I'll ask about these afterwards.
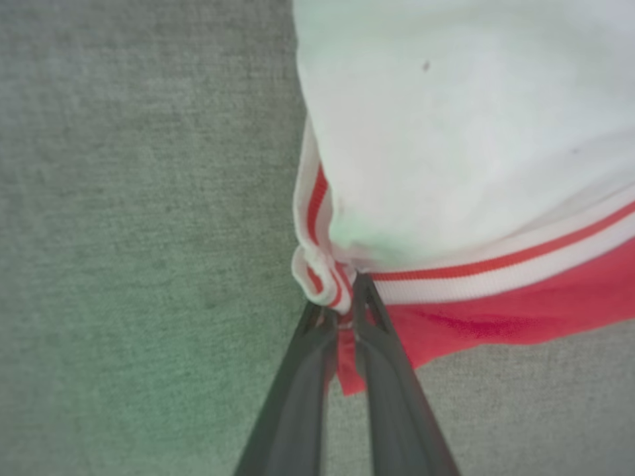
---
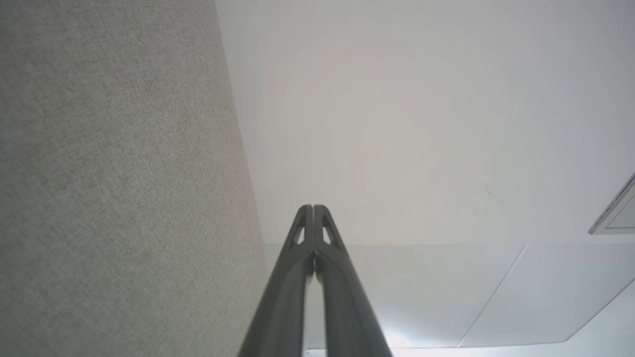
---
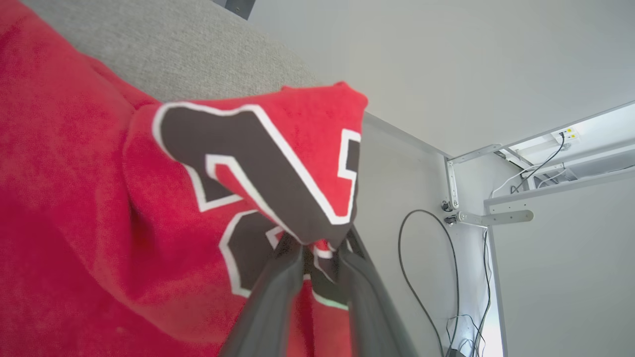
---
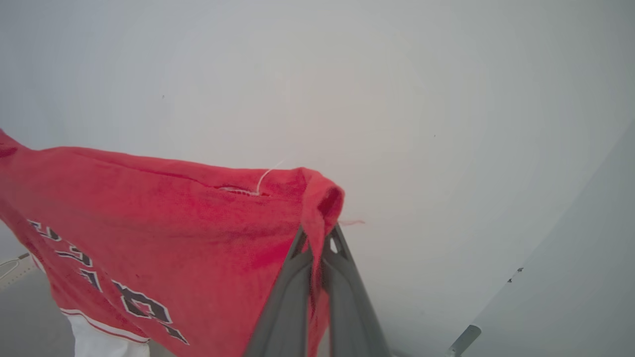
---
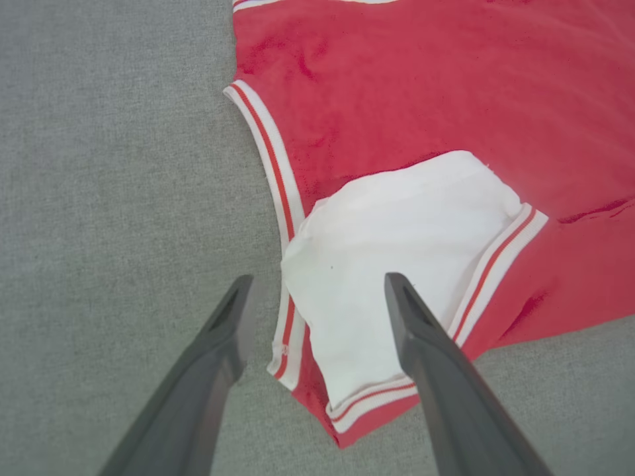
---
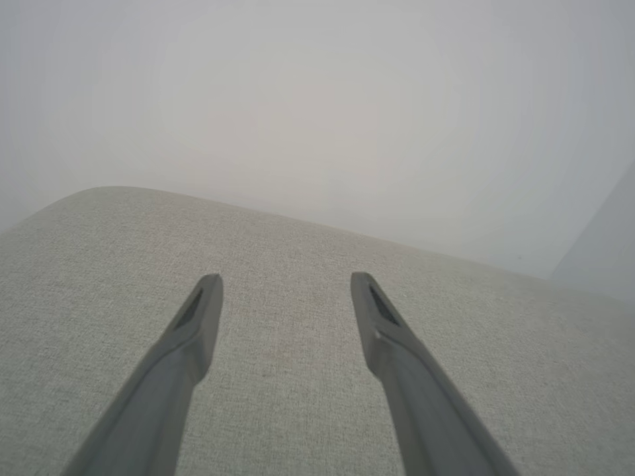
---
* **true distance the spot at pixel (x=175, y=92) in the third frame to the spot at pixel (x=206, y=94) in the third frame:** 2 centimetres.
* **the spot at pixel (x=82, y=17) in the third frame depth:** 16 centimetres.
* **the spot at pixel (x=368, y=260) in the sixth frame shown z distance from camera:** 38 centimetres.
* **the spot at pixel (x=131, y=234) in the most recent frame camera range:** 33 centimetres.
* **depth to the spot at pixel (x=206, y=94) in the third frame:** 20 centimetres.
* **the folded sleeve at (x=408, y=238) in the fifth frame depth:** 18 centimetres.
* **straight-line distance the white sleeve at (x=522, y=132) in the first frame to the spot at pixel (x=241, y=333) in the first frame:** 9 centimetres.
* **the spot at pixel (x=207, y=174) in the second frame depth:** 26 centimetres.
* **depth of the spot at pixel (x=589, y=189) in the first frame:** 8 centimetres.
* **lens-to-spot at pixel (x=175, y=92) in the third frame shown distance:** 18 centimetres.
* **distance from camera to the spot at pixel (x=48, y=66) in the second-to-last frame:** 19 centimetres.
